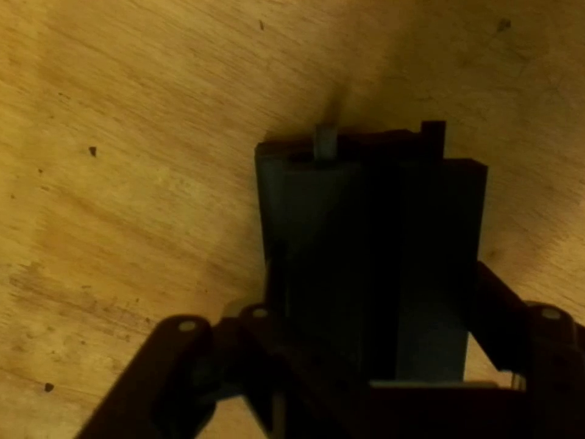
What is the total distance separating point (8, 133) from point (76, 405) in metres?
0.157

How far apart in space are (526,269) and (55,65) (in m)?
0.241

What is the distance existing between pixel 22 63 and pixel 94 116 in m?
0.036

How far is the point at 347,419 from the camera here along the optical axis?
0.075 metres

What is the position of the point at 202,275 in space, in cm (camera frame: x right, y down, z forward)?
(-4.6, 2.9, 22.9)

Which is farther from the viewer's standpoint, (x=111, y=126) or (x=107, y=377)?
(x=107, y=377)

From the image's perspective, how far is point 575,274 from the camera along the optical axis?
227mm

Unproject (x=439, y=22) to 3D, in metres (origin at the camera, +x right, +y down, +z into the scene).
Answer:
(0.061, -0.082, 0.187)

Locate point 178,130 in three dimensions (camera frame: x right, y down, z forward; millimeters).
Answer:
(-52, -40, 203)

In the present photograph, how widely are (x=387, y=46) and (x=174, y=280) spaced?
151 mm

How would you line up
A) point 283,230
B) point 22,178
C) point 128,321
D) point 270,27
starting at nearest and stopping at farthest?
point 283,230
point 270,27
point 22,178
point 128,321

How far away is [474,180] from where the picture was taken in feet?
0.454

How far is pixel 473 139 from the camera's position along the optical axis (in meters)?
0.203

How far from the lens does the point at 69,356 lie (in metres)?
0.247

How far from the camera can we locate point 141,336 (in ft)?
0.794

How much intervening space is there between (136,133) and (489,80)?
0.158 m

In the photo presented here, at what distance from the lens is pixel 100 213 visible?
21.7 centimetres

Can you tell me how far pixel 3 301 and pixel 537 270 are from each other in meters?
0.276

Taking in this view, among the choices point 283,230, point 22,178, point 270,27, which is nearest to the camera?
point 283,230

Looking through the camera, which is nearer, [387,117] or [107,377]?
[387,117]

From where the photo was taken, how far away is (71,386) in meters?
0.254

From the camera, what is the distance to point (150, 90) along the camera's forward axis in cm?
19.7

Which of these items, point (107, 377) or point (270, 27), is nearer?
point (270, 27)
